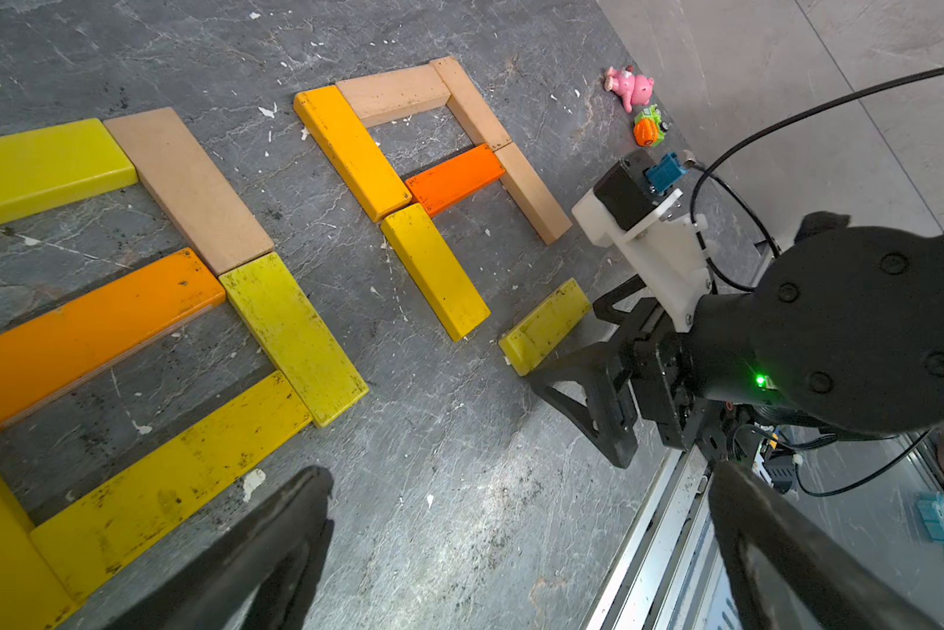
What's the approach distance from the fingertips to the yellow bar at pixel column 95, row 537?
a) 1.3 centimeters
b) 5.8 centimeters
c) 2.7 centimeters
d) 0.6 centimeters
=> c
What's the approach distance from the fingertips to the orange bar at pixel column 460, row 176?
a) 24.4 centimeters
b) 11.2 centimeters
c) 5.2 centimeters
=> a
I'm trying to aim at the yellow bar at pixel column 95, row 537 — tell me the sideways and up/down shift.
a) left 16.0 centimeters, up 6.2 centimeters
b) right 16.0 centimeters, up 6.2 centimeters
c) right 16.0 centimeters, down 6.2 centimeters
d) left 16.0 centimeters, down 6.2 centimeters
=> d
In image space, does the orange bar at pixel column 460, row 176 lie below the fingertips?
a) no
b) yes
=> a
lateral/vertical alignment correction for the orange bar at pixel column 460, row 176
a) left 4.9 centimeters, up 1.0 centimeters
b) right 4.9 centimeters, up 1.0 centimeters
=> a
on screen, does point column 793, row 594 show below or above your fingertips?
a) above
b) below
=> b
